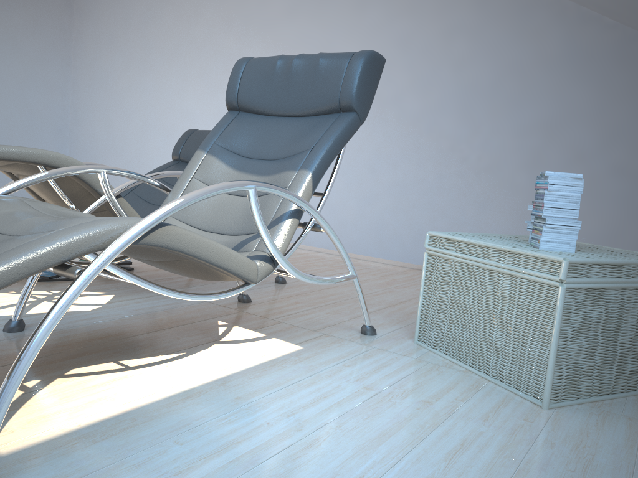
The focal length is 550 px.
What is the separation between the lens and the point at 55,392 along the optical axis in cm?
163

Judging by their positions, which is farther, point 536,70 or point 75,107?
point 75,107

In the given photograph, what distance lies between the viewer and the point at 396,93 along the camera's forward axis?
4.76 meters

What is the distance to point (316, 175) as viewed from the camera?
2.11 metres

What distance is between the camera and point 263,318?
267 cm

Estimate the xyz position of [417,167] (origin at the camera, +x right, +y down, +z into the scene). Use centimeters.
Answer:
(84, -60, 468)

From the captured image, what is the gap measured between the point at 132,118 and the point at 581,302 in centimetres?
598

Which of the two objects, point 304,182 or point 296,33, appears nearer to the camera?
point 304,182

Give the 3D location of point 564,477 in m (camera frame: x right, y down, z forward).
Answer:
(0.62, 0.61, 1.40)

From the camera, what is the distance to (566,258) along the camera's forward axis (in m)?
1.80

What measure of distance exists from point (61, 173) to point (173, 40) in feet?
15.5

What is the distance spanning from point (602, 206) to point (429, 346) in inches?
89.6

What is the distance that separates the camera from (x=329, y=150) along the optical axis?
2.15 meters

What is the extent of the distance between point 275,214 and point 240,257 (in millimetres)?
309

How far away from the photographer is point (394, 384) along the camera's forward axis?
6.38ft

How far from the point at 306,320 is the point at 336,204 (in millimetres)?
2551

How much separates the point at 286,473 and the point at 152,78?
5.98m

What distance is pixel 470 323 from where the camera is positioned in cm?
219

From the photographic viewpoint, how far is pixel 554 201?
205 centimetres

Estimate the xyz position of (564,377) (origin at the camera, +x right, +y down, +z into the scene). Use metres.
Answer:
(0.83, 0.47, 1.87)

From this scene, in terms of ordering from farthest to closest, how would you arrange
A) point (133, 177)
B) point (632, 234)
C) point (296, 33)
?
point (296, 33) → point (632, 234) → point (133, 177)

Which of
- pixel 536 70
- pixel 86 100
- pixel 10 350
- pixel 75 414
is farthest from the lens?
pixel 86 100
